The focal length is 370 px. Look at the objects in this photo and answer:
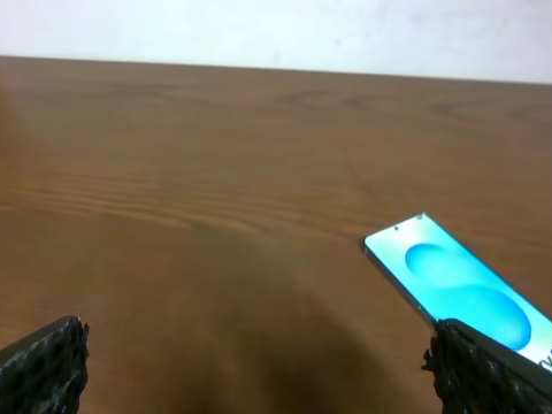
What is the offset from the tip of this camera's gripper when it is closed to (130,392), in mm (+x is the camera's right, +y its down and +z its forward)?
(-78, 73, 115)

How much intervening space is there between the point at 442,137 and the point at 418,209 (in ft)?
0.47

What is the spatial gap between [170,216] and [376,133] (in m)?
0.26

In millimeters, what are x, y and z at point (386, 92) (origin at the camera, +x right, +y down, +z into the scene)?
(152, -158, 522)

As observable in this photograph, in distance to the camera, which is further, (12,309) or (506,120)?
(506,120)

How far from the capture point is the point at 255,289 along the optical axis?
26.8 centimetres

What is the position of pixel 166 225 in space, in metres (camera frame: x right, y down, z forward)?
(-0.093, 0.016, 0.313)

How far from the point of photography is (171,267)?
0.28m

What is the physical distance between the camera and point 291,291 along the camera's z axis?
268mm

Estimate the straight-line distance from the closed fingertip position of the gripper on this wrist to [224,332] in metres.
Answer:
0.16

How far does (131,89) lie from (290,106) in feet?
0.74

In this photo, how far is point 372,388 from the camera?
0.718ft

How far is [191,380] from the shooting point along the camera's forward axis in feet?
0.71

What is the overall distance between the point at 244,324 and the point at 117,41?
52.0cm

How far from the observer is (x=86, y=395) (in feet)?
0.68

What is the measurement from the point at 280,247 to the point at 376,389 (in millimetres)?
122

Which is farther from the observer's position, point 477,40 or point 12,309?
point 477,40

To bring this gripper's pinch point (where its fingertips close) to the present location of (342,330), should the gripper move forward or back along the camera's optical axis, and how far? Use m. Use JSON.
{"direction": "forward", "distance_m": 0.151}

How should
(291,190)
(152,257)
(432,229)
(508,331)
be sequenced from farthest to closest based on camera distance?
(291,190) > (432,229) > (152,257) > (508,331)

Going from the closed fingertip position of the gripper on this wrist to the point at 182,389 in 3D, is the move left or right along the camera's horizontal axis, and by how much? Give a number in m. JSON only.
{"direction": "left", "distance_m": 0.049}

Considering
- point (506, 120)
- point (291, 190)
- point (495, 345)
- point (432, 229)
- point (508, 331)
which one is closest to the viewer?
point (495, 345)

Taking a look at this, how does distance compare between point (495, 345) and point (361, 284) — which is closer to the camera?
point (495, 345)

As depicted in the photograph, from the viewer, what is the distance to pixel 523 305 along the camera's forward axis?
25.7 centimetres

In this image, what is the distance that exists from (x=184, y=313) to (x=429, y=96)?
1.449ft

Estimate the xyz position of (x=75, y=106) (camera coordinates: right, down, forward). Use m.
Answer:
(-0.260, -0.131, 0.470)

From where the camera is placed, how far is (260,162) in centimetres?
38.6

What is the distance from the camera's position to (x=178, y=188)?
35.1 cm
